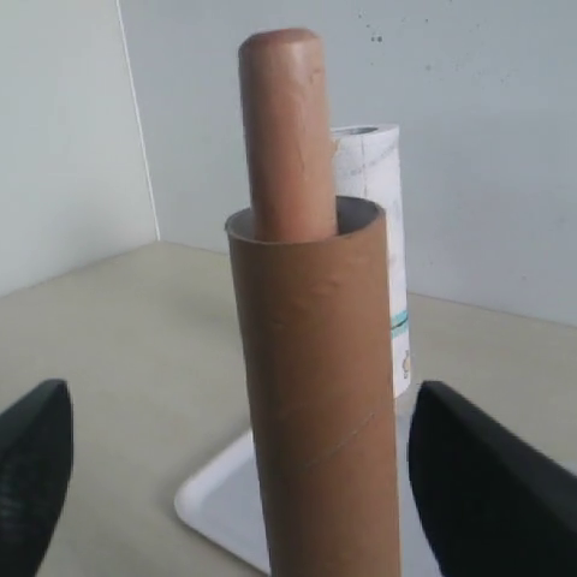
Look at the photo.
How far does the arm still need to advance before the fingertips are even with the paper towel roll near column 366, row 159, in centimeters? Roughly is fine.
39
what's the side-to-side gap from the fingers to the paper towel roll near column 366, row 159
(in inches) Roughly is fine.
4 to the right
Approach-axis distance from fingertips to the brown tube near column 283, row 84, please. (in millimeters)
63
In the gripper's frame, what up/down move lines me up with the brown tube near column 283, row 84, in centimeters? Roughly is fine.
6 up
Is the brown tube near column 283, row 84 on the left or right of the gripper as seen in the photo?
right
